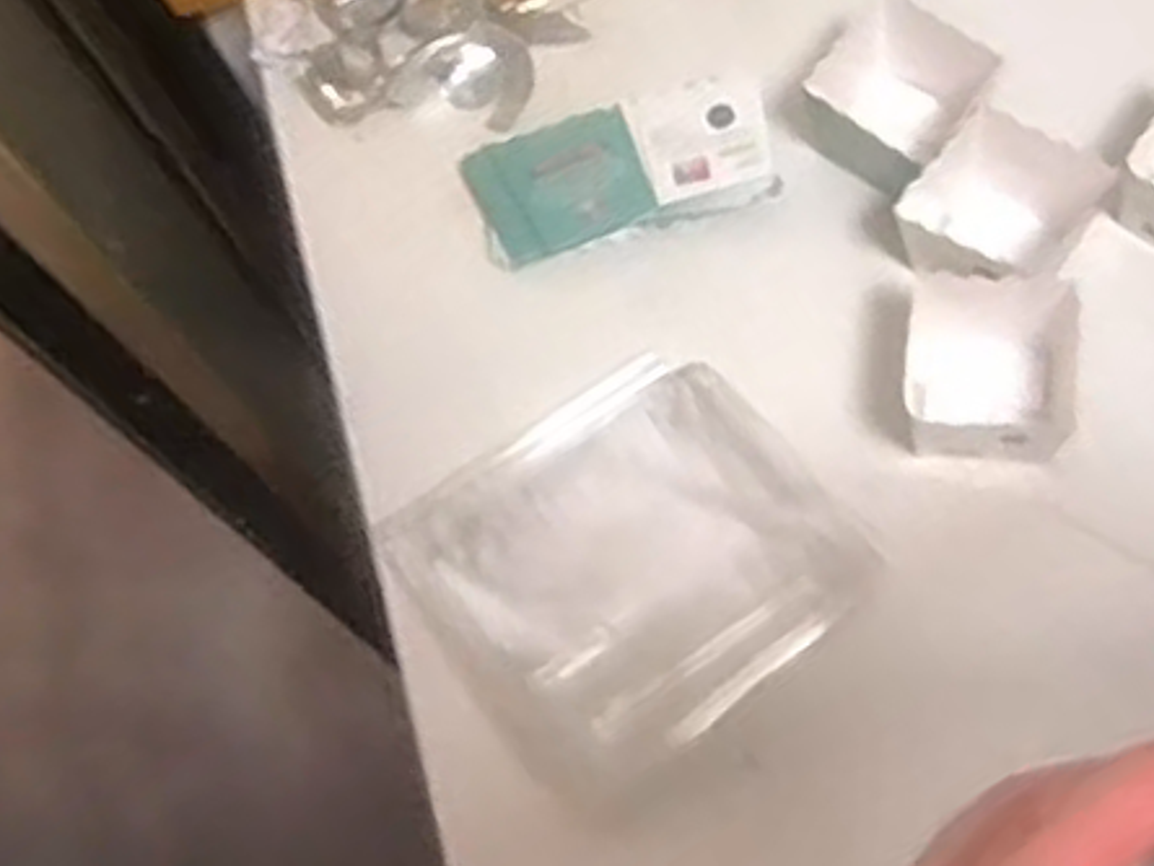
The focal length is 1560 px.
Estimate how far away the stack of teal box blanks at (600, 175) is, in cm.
100.3
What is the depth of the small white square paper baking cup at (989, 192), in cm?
94.5
